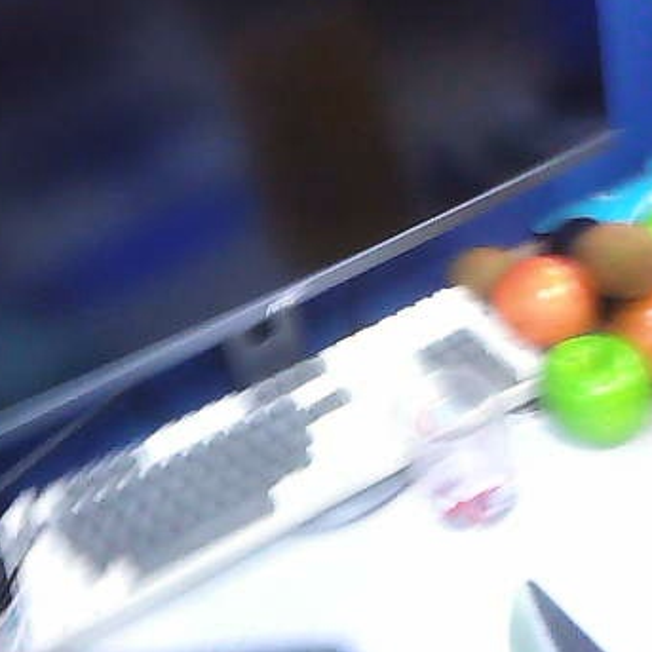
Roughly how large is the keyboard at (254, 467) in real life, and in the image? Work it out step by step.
Real size ≈ 42.9 cm
Endpoints: (16, 584), (516, 341)
Size in the image = √((516 − 16)² + (584 − 341)²) = 556 px
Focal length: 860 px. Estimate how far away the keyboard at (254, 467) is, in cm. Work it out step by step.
Distance from the camera = focal length × real size ÷ size in the image = 860 × 42.9 ÷ 556 = 66.4 cm
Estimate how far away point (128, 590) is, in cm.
61.3
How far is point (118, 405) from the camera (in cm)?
75.8
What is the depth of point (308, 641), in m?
0.574
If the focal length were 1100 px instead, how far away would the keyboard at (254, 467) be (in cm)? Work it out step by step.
Distance from the camera = focal length × real size ÷ size in the image = 1100 × 42.9 ÷ 556 = 84.9 cm
